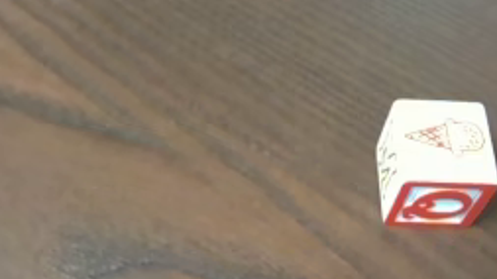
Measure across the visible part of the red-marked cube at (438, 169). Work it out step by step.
Actual span ≈ 4.0 cm
Edges: (438, 101), (438, 226)
Span in the image = 226 - 101 = 125 px
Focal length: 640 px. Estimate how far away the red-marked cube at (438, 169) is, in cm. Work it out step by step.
Depth = focal length · actual span / span in the image = 640 · 4.0 / 125 = 20.5 cm
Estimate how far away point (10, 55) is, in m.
0.23
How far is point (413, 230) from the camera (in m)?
0.21
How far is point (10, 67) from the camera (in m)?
0.23
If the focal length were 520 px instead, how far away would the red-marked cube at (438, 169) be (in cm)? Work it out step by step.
Depth = focal length · actual span / span in the image = 520 · 4.0 / 125 = 16.6 cm
